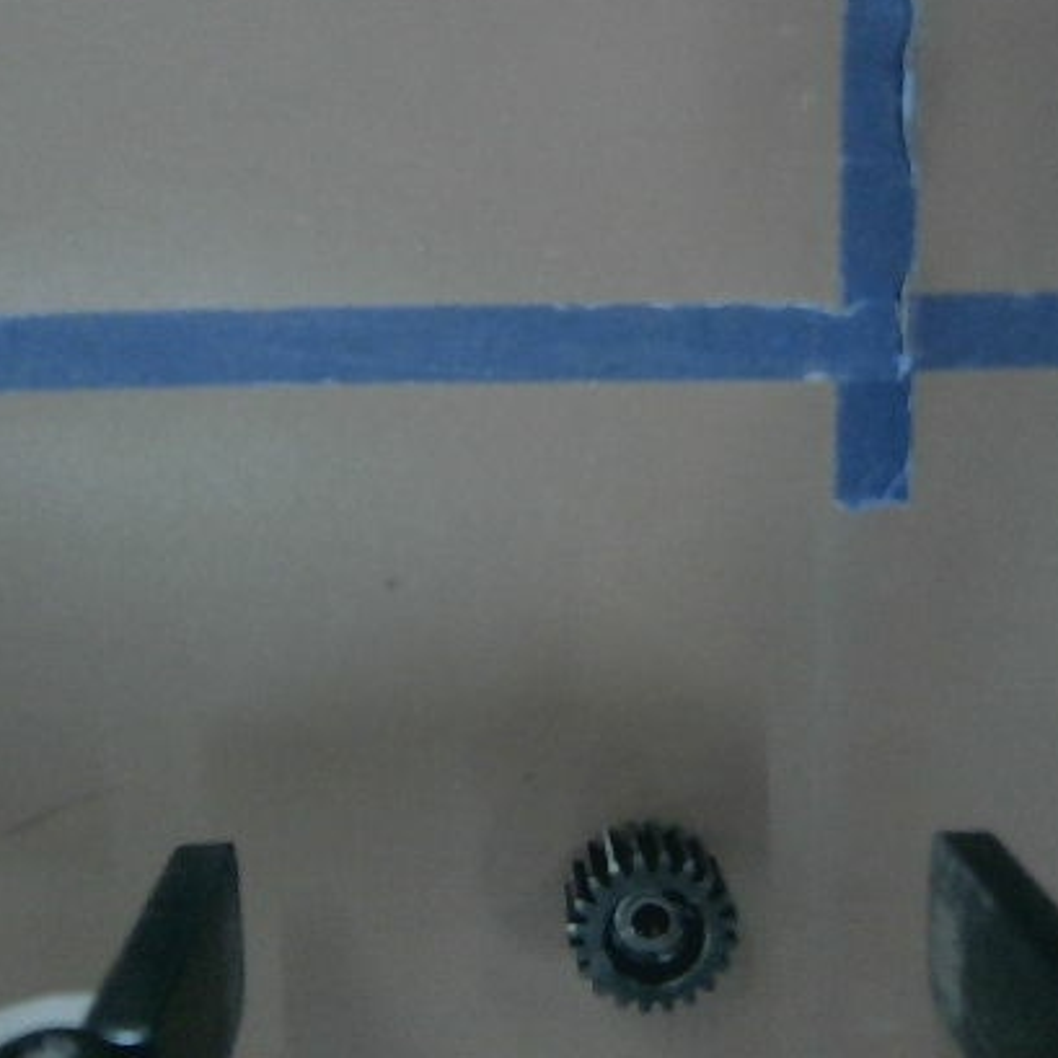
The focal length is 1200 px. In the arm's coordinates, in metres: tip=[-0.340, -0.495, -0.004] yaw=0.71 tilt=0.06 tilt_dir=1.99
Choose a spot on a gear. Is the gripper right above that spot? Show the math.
Gear: at (650, 909)
Spot straight below the gripper: (576, 872)
Offset right in the picture ≈ 0.010 m
Offset up in the picture ≈ -0.004 m
Picture right, in the arm's axes = (cos(yaw), sin(yaw)) = (cos(0.71), sin(0.71)) = (0.758, 0.652)
Picture up, in the arm's axes = (-sin(yaw), cos(yaw)) = (-0.652, 0.758)
Move = offset right × picture right + offset up × picture up = 0.010 × (0.758, 0.652) + (-0.004) × (-0.652, 0.758) = (0.010, 0.003) m
Target = tip + move = (-0.340, -0.495) + (0.010, 0.003) = (-0.330, -0.492) m
Distance to move = √(0.010² + 0.003²) = 0.010 m
Lined up (within 0.02 m)? 0.010 < 0.02, so yes
